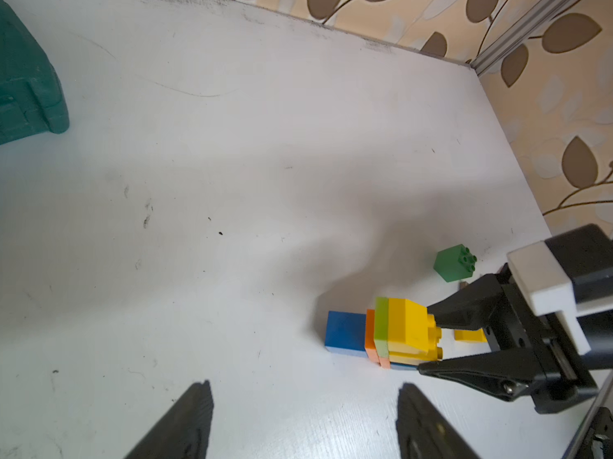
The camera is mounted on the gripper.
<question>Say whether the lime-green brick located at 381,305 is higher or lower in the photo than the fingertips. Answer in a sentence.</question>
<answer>The lime-green brick located at 381,305 is higher in the photo.</answer>
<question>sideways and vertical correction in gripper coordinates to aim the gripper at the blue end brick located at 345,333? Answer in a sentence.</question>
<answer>To line the gripper up with the blue end brick located at 345,333 in its own frame, it should move 4 centimetres right and 11 centimetres down.</answer>
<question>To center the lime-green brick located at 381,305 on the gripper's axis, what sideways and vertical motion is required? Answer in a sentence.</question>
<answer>The sideways and vertical offset from the gripper's axis to the lime-green brick located at 381,305 is 6 centimetres right and 6 centimetres down.</answer>
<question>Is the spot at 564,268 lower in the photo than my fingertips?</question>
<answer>No.</answer>
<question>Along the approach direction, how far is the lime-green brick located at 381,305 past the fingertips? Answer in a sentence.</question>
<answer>Depth-wise, along the approach, the lime-green brick located at 381,305 lies in front of the fingers by 12 centimetres.</answer>
